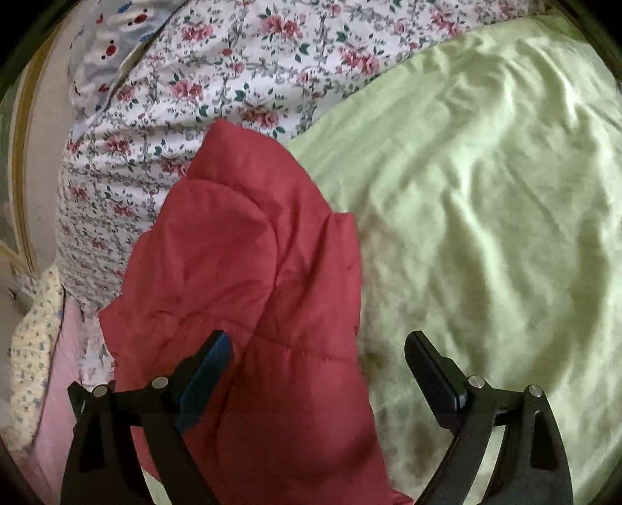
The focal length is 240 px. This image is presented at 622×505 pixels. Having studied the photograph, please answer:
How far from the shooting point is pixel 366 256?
0.540 feet

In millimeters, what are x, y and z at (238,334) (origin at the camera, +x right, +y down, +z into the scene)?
(-43, 38, 125)

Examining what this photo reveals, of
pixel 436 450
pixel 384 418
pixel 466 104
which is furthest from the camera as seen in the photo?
pixel 466 104

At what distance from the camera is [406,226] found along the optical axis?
0.149 meters

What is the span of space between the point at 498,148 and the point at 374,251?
125 millimetres

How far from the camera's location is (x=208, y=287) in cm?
13.9

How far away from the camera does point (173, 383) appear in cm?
6.9

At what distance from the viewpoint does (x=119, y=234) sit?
0.357 metres

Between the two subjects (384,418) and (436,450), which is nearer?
(436,450)

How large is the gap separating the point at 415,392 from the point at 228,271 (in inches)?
5.10

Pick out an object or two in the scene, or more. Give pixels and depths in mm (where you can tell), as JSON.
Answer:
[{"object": "pale patterned cloth", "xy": [31, 330]}, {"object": "pink cloth", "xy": [58, 369]}, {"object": "green sheet", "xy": [486, 194], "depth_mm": 119}, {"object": "jacket", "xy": [249, 280], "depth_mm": 136}]

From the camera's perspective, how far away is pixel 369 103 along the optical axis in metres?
0.219

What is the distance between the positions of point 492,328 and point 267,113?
31.6 centimetres

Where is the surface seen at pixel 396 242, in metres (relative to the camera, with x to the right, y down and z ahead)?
(0.053, -0.015, 0.151)

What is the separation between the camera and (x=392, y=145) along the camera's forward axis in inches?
7.00

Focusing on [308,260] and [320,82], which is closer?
[308,260]

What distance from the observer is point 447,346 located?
0.352 feet

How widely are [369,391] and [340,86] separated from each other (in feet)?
1.030
